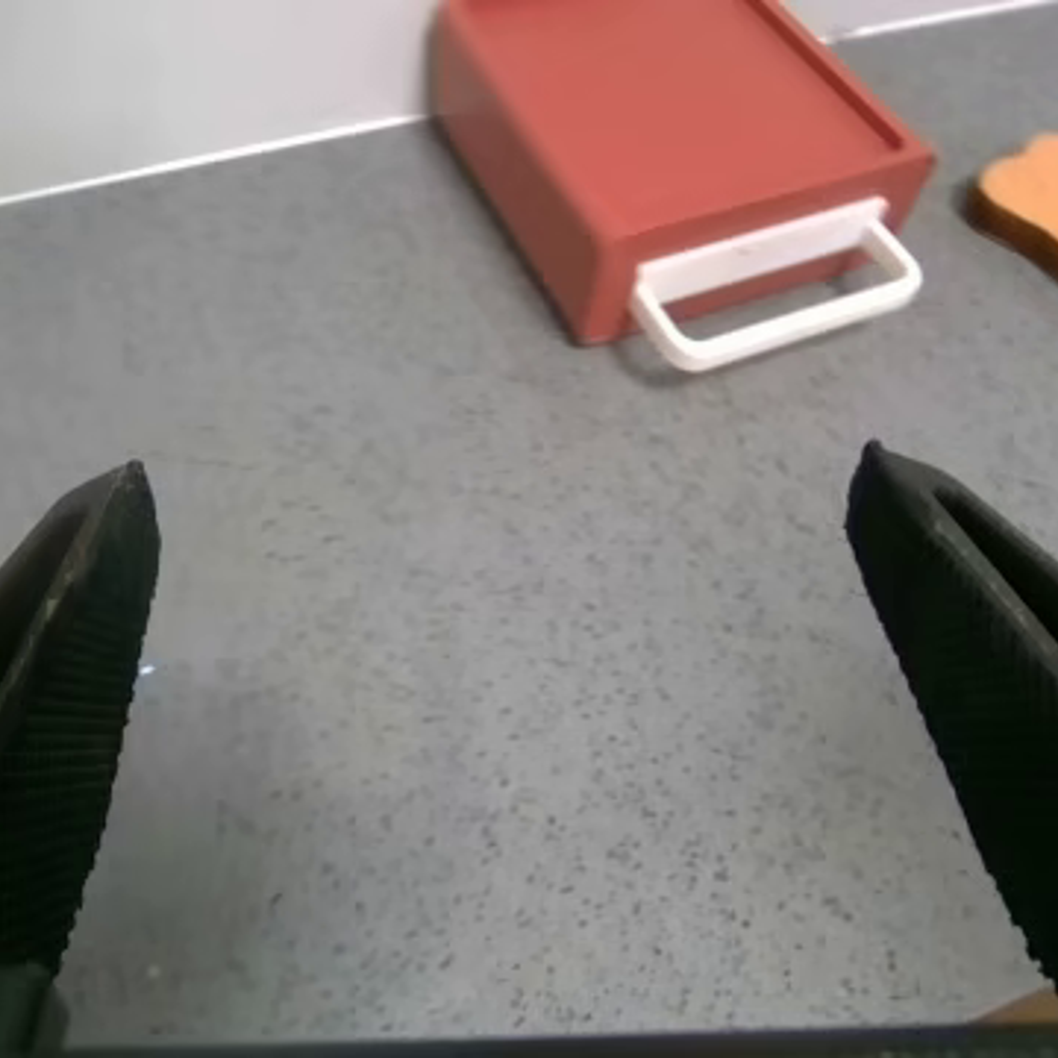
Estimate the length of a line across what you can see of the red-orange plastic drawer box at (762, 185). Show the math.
Actual size ≈ 23.5 cm
Endpoints: (480, 185), (921, 185)
Size in the image = 921 − 480 = 441 px
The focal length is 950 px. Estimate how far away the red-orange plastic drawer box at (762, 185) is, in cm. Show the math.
Depth = focal length × actual size ÷ size in the image = 950 × 23.5 ÷ 441 = 50.6 cm
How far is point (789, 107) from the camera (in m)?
0.510
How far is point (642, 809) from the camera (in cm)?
38.5
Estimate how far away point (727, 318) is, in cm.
52.5
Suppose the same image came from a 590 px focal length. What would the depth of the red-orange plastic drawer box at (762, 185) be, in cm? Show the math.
Depth = focal length × actual size ÷ size in the image = 590 × 23.5 ÷ 441 = 31.4 cm
